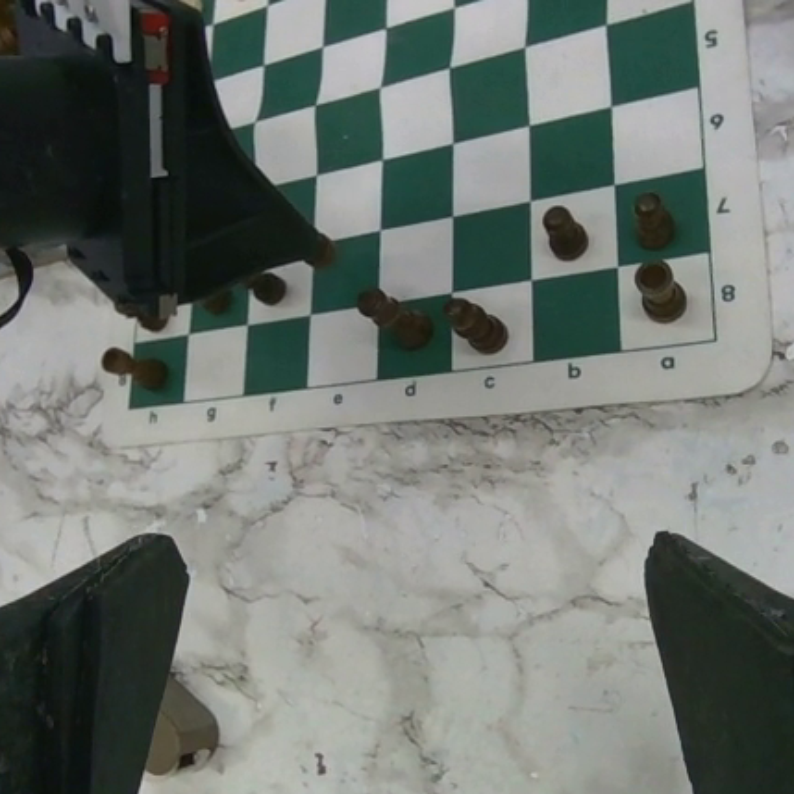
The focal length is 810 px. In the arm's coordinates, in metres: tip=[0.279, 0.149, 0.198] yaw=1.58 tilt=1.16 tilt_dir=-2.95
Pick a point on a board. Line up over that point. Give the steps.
Board: pixel (437, 115)
Where the gripper would land: (613, 603)
Error right in the image: about -0.067 m
Error up in the image: about 0.230 m
Image right, in the arm's axes = (cos(yaw), sin(yaw)) = (cos(1.58), sin(1.58)) = (-0.009, 1.000)
Image up, in the arm's axes = (-sin(yaw), cos(yaw)) = (-1.000, -0.009)
Move = error right * image right + error up * image up = -0.067 * (-0.009, 1.000) + 0.230 * (-1.000, -0.009) = (-0.229, -0.069) m
New position = tip + move = (0.279, 0.149) + (-0.229, -0.069) = (0.050, 0.080) m
Distance to move = sqrt((-0.229)^2 + (-0.069)^2) = 0.239 m
Lined up before moving (within 0.02 m)? 0.239 >= 0.02, so no
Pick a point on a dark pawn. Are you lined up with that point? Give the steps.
Dark pawn: pixel (476, 324)
Where the gripper would land: (613, 603)
Error right in the image: about -0.041 m
Error up in the image: about 0.109 m
Image right, in the arm's axes = (cos(yaw), sin(yaw)) = (cos(1.58), sin(1.58)) = (-0.009, 1.000)
Image up, in the arm's axes = (-sin(yaw), cos(yaw)) = (-1.000, -0.009)
Move = error right * image right + error up * image up = -0.041 * (-0.009, 1.000) + 0.109 * (-1.000, -0.009) = (-0.109, -0.042) m
New position = tip + move = (0.279, 0.149) + (-0.109, -0.042) = (0.170, 0.107) m
Distance to move = sqrt((-0.109)^2 + (-0.042)^2) = 0.117 m
Lined up (within 0.02 m)? 0.117 >= 0.02, so no
